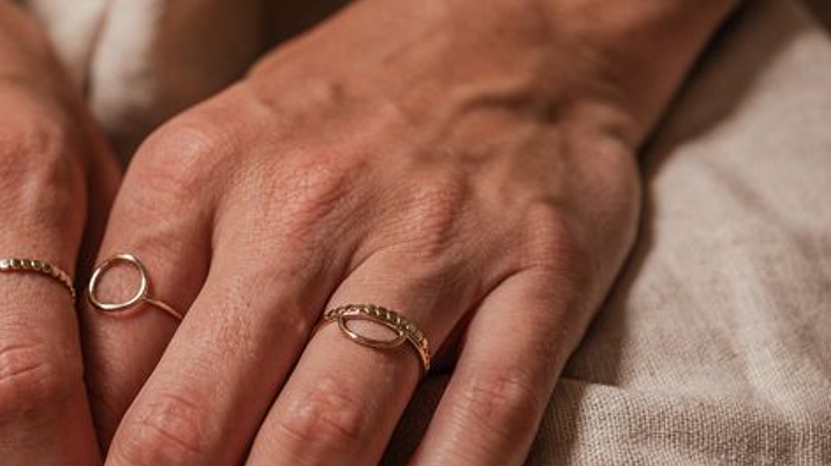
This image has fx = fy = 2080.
<question>Please report the distance between the lens and the open circle ring at (386,324). Report lengths in centimeters.</question>
<answer>33.9 cm</answer>
<question>Estimate the actual length of the open circle ring at (386,324). Report lengths in centimeters.</question>
<answer>1.8 cm</answer>
<question>Using depth, how far is the gold ring at (13,268) from the open circle ring at (386,324)? Report lengths in centimeters.</question>
<answer>6.2 cm</answer>
